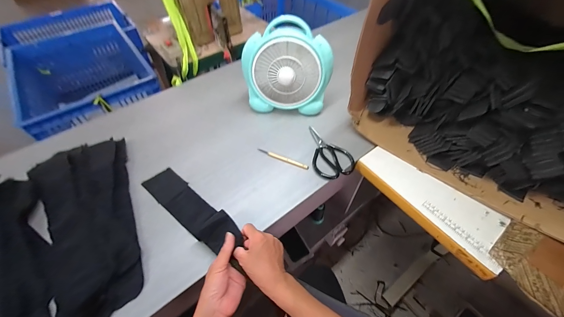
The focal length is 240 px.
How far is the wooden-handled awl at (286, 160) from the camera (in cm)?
64.8
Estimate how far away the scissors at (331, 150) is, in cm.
65.7
